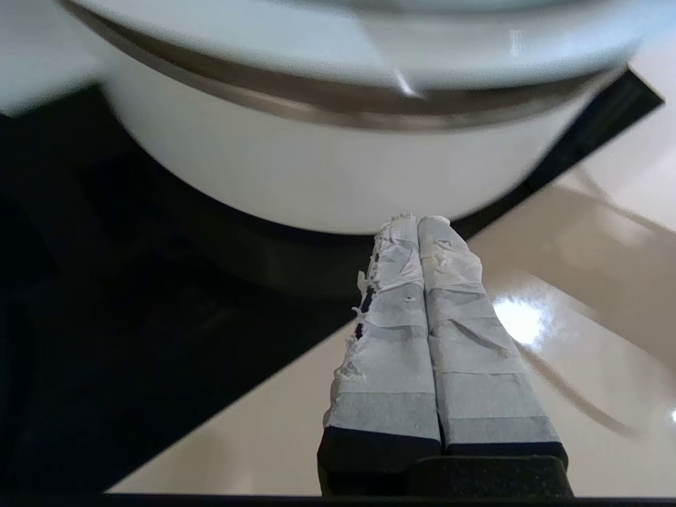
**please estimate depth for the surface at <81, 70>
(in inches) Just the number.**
8.3

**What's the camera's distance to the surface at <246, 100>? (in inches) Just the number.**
6.5

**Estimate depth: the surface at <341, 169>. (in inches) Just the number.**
8.1

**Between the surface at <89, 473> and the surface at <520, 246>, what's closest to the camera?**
surface at <89, 473>

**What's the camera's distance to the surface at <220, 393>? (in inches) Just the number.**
9.1

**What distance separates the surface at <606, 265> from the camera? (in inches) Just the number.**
11.0

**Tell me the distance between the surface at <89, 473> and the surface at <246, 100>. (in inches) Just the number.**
7.0

